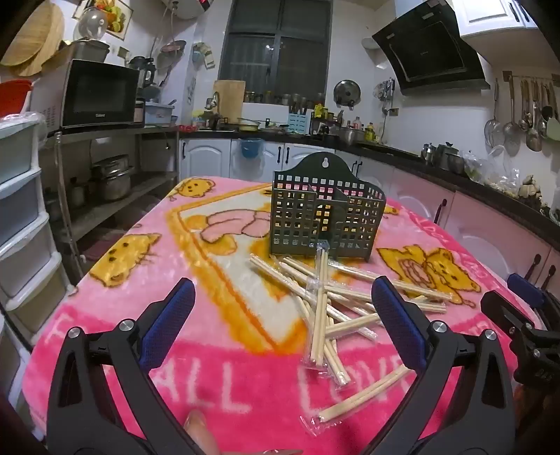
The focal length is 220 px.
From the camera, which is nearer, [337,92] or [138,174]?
[138,174]

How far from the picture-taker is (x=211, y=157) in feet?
5.18

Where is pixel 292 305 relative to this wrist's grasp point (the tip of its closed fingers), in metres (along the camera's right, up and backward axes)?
(0.015, -0.063, -0.113)

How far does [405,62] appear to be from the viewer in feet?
3.54

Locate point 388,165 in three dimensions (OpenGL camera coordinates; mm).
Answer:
(526, 278, -926)

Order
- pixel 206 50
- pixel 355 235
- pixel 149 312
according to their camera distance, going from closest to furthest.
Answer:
pixel 149 312
pixel 355 235
pixel 206 50

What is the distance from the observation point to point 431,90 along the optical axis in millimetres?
1015

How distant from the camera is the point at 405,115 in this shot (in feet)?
4.76

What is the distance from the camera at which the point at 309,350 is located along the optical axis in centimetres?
16.6

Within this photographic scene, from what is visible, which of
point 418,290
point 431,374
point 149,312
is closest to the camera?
point 431,374

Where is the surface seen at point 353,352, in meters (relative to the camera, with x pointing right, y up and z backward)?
(0.075, -0.131, -0.180)

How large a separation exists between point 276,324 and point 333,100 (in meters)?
2.30

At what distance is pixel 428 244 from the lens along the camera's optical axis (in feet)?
1.40

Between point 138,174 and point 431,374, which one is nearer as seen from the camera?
point 431,374

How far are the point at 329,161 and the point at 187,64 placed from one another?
1.97m

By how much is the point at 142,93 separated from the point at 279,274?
1.29 meters

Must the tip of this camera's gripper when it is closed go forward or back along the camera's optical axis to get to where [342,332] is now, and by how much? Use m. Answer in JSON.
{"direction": "forward", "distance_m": 0.065}

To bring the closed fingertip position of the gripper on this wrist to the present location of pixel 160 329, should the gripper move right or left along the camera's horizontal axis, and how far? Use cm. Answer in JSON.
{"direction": "left", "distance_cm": 4.7}

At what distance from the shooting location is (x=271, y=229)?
324mm

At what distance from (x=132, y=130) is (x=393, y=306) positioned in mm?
1200

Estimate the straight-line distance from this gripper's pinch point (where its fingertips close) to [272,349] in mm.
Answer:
102

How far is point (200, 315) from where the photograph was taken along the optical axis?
8.21 inches

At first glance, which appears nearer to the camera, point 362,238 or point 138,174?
point 362,238

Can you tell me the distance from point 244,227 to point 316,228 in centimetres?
16.0

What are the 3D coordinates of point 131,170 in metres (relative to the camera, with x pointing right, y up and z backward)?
(-0.757, 0.267, -0.891)

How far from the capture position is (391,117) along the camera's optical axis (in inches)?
65.56

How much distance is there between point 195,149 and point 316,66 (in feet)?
5.20
